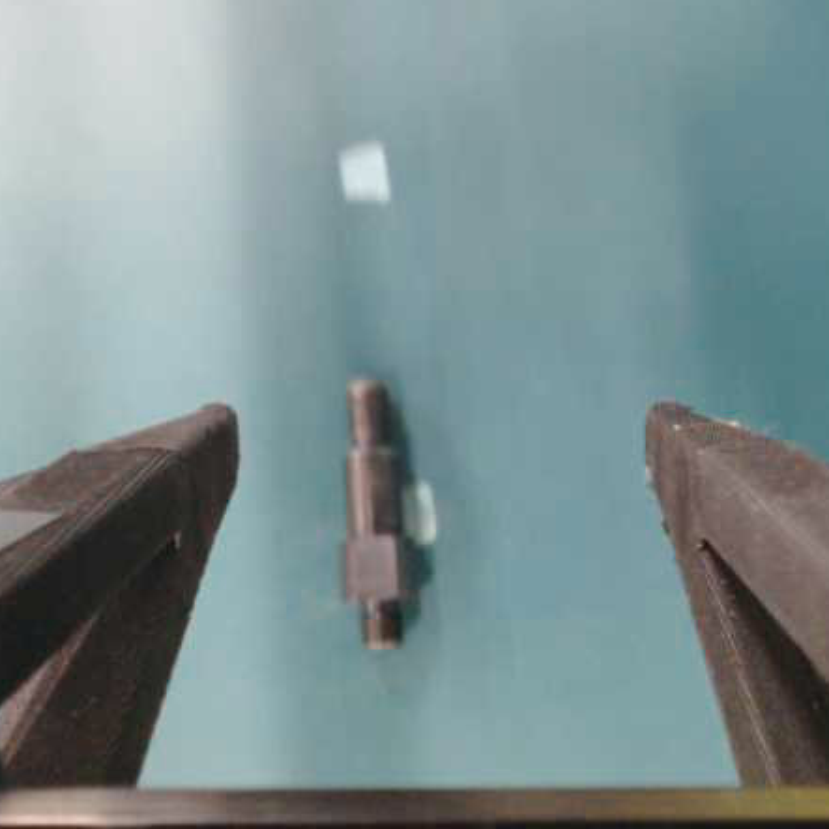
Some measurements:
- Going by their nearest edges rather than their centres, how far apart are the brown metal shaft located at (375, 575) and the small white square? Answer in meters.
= 0.048
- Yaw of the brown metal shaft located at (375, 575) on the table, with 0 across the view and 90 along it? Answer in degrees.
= 90
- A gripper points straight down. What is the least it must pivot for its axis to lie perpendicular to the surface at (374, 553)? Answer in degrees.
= 10
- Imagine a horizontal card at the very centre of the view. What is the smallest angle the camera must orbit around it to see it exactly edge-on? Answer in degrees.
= 82
